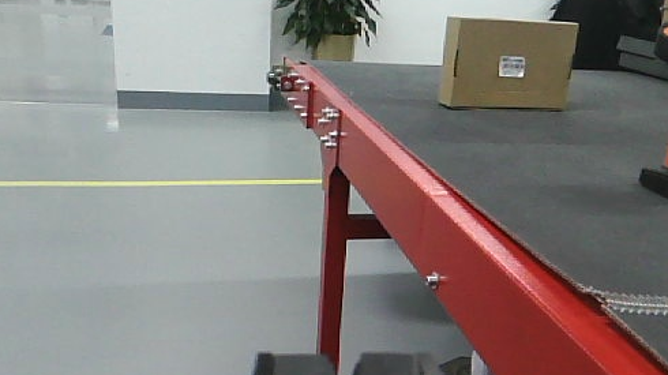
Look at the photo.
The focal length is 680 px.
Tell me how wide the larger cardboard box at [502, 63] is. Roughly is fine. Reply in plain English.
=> Maybe 122 mm.
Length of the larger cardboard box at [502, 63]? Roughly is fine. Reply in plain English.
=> 195 mm, roughly.
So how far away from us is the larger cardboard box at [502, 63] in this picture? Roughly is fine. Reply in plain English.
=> Roughly 1004 mm.
